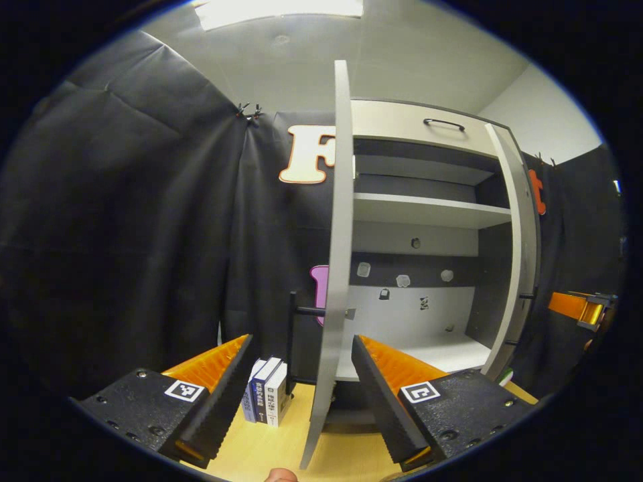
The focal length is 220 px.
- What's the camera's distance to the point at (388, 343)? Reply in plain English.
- I'd say 22.7 in.
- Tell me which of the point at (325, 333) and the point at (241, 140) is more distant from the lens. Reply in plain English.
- That's the point at (241, 140).
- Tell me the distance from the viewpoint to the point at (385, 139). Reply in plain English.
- The depth is 17.0 in.
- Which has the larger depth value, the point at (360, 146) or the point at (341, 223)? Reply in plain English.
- It would be the point at (360, 146).
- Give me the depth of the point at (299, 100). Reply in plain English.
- Its depth is about 32.3 in.
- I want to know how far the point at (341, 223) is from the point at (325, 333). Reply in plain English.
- The distance is about 3.8 in.
